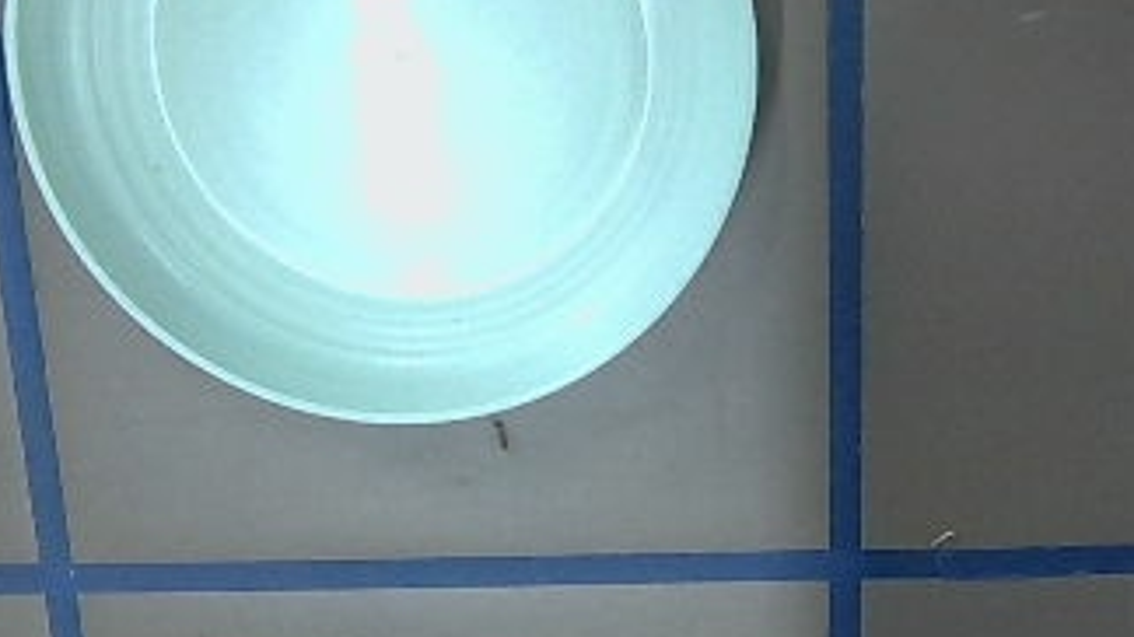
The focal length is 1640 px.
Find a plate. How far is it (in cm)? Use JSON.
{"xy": [379, 29], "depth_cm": 44.4}
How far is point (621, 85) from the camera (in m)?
0.446
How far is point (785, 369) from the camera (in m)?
0.476
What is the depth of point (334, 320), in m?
0.461
